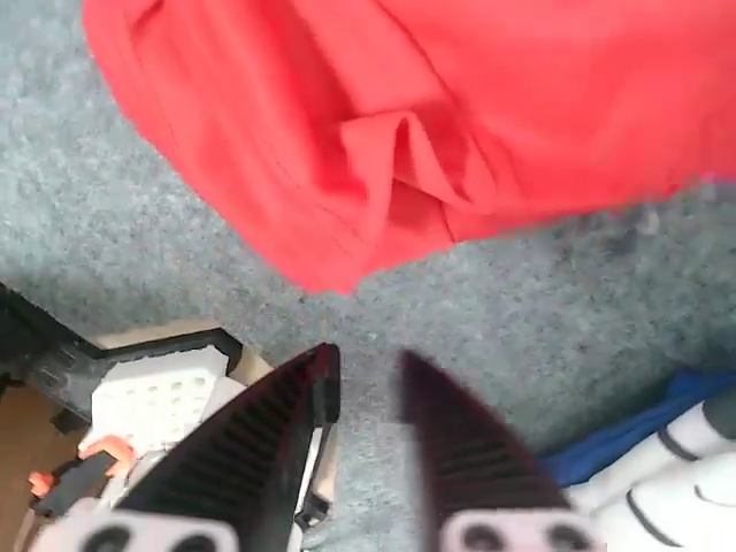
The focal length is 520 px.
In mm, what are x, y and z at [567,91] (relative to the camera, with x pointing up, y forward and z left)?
(59, 167, -60)

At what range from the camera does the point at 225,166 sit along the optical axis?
0.18 metres

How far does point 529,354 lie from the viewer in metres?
0.22

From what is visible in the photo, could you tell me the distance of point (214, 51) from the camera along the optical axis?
0.503 feet

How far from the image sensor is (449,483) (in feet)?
0.28

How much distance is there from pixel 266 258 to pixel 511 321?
0.333 feet

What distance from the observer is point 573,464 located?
0.22 meters

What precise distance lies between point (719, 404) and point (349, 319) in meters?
0.14

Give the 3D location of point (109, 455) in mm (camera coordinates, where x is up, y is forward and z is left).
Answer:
(-80, 232, 120)

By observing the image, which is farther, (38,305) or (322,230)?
(38,305)

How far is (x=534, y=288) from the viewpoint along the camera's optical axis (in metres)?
0.20

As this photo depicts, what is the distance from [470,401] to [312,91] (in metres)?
0.11

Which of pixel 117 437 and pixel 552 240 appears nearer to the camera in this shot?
pixel 552 240

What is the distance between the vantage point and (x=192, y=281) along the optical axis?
211 millimetres

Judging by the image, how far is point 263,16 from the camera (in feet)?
0.48

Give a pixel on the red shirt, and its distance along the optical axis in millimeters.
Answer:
(380, 138), 150 millimeters

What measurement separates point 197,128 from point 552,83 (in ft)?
0.38

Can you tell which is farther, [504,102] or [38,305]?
[38,305]
